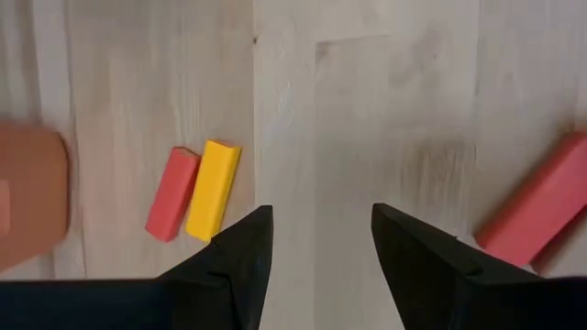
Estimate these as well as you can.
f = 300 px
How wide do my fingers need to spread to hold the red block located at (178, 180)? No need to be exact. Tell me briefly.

Approximately 3 cm.

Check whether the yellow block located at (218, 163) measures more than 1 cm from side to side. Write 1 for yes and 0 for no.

1

